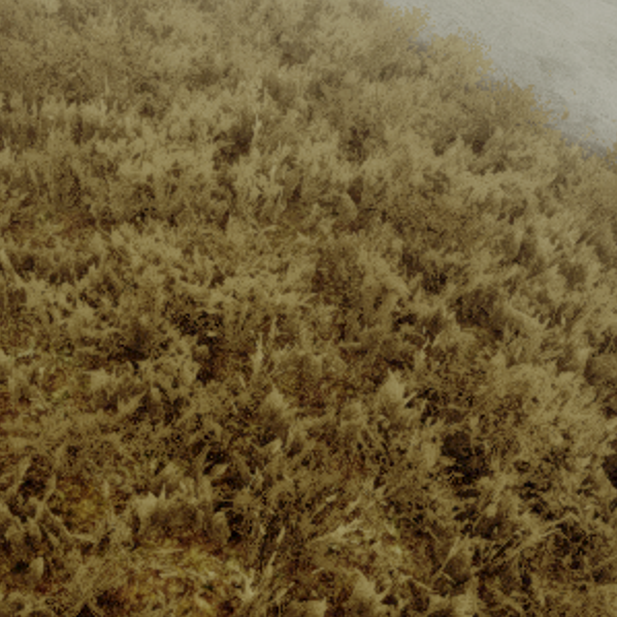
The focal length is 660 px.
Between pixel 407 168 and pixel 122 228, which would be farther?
pixel 407 168

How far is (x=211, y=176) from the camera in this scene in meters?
4.60

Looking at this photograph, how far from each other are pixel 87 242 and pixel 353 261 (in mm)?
1734

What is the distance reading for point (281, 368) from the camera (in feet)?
12.2

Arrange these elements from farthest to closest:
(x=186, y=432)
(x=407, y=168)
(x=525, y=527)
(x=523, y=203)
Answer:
(x=523, y=203) > (x=407, y=168) > (x=525, y=527) > (x=186, y=432)

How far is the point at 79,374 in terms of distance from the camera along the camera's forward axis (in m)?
3.59

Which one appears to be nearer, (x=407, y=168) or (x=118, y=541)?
(x=118, y=541)

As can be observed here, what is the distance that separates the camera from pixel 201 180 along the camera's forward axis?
4.19 meters

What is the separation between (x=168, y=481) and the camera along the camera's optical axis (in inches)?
126

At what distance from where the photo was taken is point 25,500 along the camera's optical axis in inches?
122

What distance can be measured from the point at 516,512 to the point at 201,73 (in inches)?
157

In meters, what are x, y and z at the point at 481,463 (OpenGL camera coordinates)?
(0.92, -0.81, -3.68)

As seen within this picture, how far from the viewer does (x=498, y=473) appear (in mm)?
3430

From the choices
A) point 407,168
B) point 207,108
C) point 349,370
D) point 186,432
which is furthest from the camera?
point 407,168

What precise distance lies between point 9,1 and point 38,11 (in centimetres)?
58

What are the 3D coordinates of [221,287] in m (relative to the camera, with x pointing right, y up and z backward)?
(-0.48, 0.13, -3.54)

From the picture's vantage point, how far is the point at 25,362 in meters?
3.54

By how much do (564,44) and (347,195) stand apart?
637 cm

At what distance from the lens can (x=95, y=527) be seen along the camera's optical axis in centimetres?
314

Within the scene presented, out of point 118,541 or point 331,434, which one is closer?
point 118,541

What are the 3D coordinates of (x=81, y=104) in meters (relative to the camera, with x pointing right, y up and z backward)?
(-1.65, 1.49, -4.59)

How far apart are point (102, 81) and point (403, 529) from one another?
381 cm

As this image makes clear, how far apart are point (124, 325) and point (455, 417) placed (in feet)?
6.36
